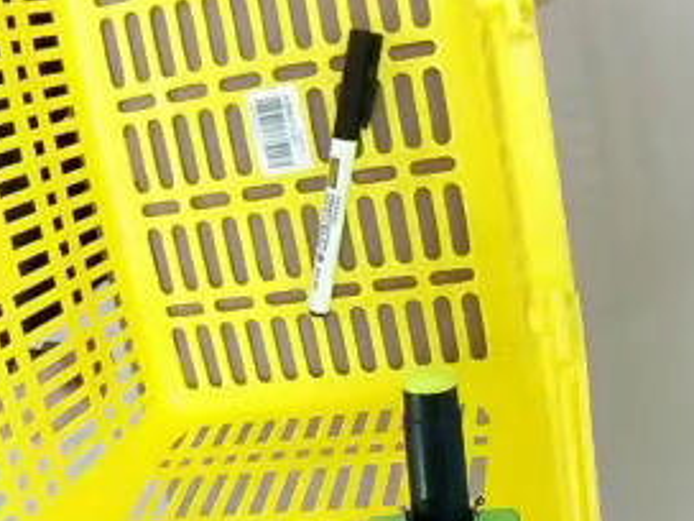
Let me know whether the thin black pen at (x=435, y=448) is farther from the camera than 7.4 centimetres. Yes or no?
Yes
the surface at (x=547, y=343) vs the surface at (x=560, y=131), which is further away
The surface at (x=560, y=131)
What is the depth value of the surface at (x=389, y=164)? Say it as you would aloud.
Forty-three centimetres
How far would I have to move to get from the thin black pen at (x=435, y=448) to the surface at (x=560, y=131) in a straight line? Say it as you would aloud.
Thirty centimetres
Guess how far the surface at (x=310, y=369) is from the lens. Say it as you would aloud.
Forty-six centimetres
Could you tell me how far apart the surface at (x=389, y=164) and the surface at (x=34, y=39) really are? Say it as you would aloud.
Eighteen centimetres
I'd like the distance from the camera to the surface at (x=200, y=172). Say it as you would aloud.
Forty-five centimetres
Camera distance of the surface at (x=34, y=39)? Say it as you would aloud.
Forty-one centimetres
